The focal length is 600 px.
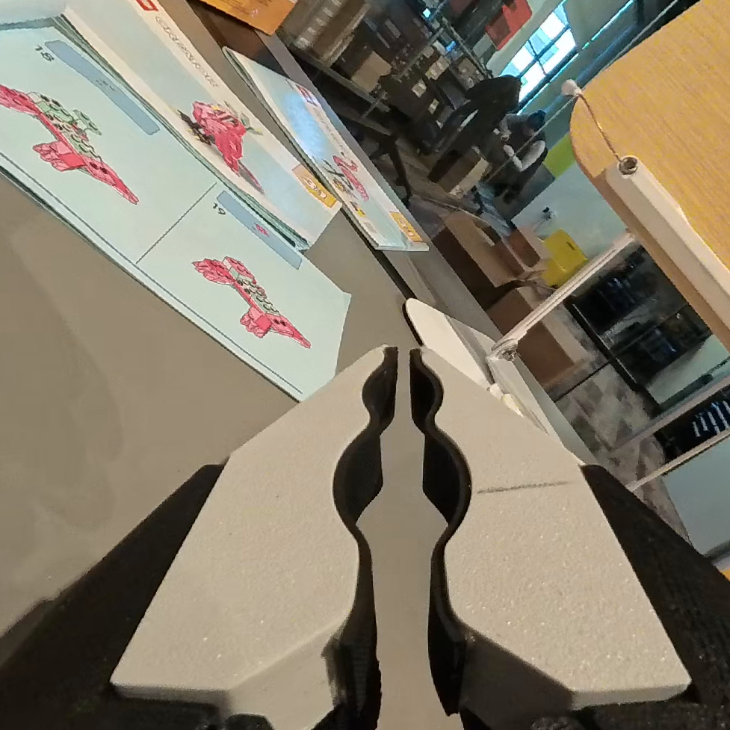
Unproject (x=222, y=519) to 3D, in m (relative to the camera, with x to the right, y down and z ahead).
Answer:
(-0.020, 0.023, 0.087)

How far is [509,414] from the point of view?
0.107 m

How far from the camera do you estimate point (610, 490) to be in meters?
0.088

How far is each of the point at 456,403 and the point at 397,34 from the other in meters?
4.658

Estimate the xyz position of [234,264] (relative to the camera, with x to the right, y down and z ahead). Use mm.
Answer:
(-59, -45, 293)

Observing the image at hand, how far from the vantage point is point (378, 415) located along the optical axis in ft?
0.381

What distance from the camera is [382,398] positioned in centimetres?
12.1

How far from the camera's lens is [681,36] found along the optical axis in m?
0.398

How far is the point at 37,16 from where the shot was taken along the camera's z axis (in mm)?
291

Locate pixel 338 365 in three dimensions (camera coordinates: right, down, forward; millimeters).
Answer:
(-11, 3, 304)

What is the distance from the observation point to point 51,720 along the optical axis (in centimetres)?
6.2

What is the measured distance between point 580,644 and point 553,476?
0.030 m

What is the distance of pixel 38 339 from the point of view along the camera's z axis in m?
0.183

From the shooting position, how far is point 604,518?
0.270 feet
